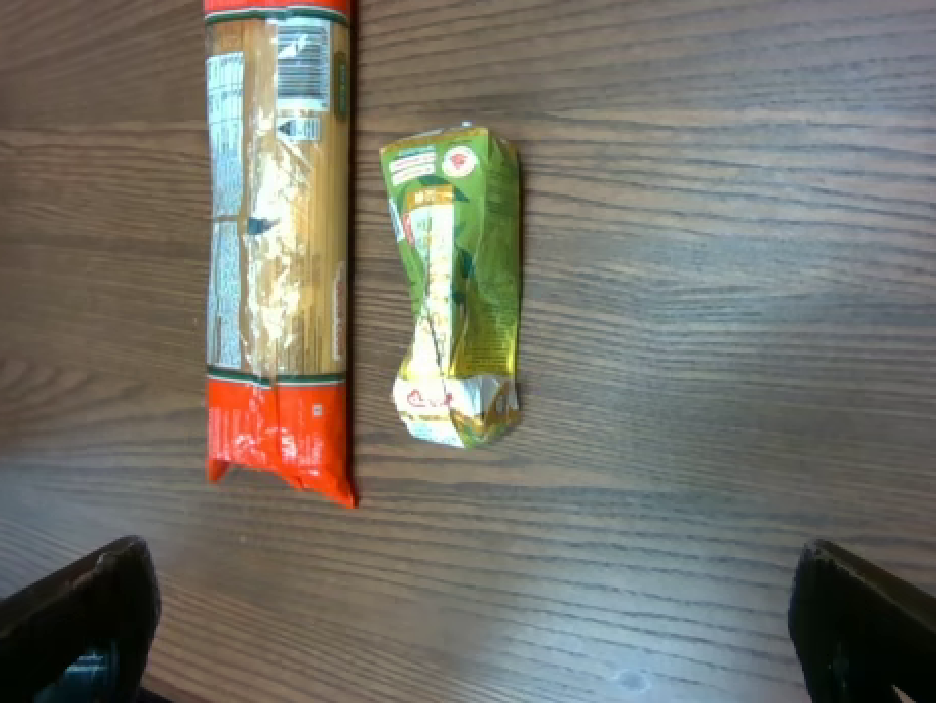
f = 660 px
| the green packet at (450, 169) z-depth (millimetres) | 277 |
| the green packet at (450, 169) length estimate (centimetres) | 13.7 |
